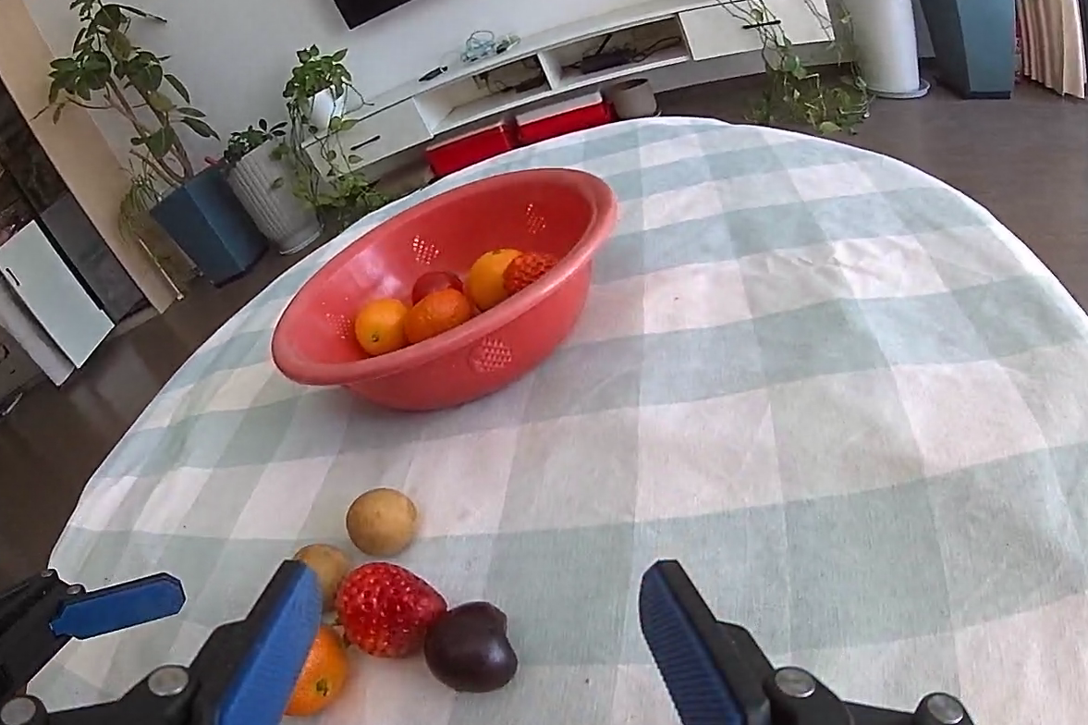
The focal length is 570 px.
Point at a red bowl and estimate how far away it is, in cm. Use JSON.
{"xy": [564, 213], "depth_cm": 30.8}
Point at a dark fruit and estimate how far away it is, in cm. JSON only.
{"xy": [466, 651], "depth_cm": 16.1}
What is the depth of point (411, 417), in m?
0.291
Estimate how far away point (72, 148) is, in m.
2.246
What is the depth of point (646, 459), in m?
0.209
